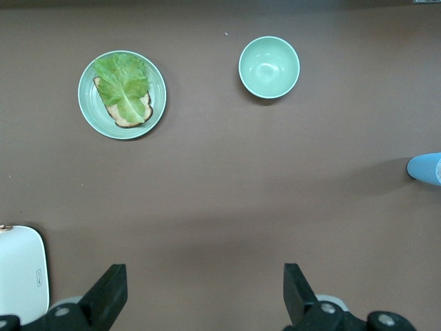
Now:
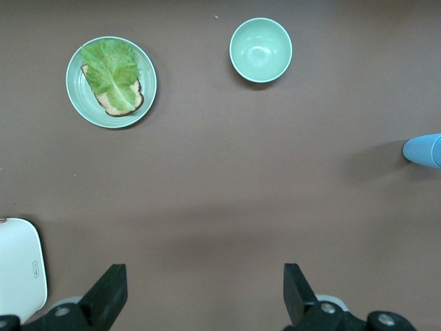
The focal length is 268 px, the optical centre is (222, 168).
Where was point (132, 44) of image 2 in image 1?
[144, 58]
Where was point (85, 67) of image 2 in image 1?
[97, 79]
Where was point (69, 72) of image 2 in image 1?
[82, 84]
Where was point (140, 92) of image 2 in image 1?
[149, 104]
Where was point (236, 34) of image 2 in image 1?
[245, 51]
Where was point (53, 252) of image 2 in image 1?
[57, 261]
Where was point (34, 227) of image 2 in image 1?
[39, 235]
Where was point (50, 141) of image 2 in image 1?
[59, 150]
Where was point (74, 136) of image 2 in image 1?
[83, 146]
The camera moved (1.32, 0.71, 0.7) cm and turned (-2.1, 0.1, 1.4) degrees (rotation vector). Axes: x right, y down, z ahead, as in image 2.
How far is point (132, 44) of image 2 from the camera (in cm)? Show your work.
In image 1: (144, 58)
Lens distortion: small
Without the rotation = (144, 58) rotated by (2.1, -0.1, -1.4) degrees = (139, 48)
Disparity in x = 139 − 132 = 7 px, too small to triangulate
Depth ≈ 58.5 cm
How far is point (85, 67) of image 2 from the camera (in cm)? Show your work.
In image 1: (97, 79)
Lens distortion: small
Without the rotation = (97, 79) rotated by (2.1, -0.1, -1.4) degrees = (93, 71)
Disparity in x = 93 − 85 = 8 px, too small to triangulate
Depth ≈ 58.8 cm
